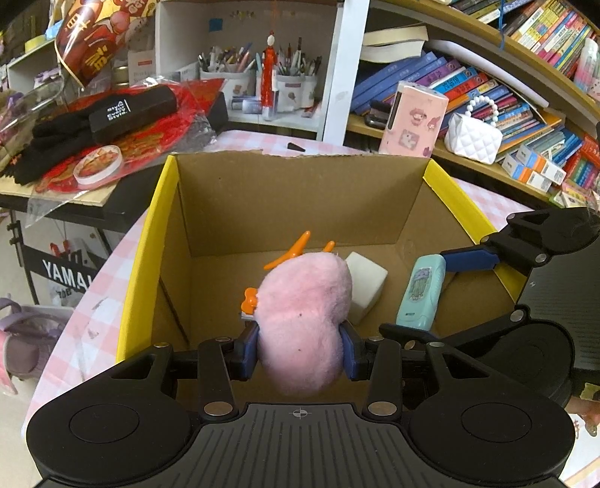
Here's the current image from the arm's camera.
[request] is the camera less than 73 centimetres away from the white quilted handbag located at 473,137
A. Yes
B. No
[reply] A. Yes
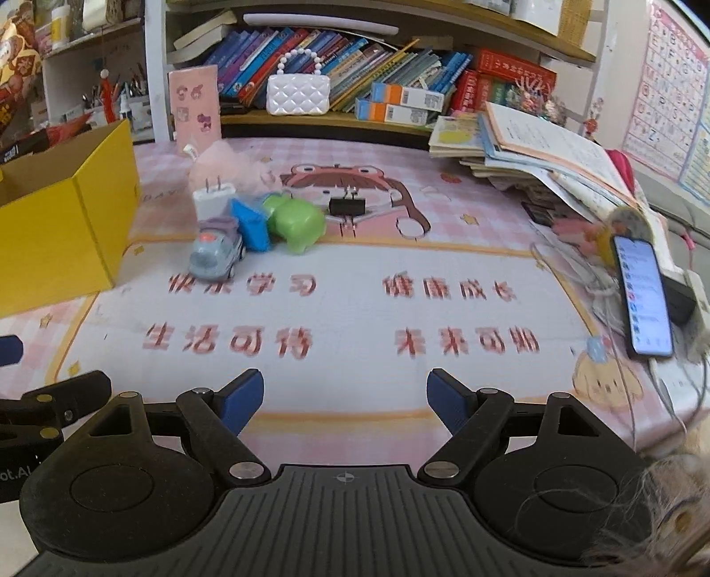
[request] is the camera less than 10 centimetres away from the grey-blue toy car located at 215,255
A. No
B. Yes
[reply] A. No
